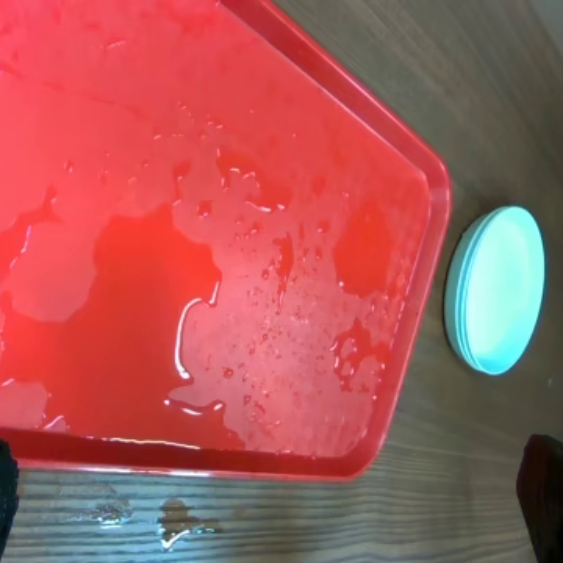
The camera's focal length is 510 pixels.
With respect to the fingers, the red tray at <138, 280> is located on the left.
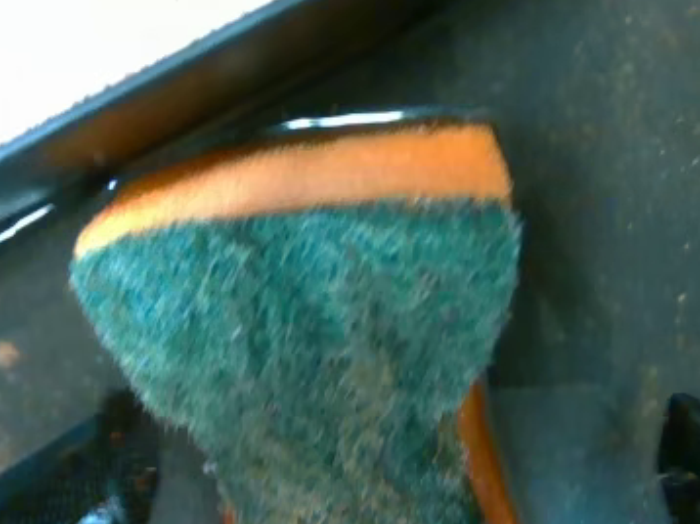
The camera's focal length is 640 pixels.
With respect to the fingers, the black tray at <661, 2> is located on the right.
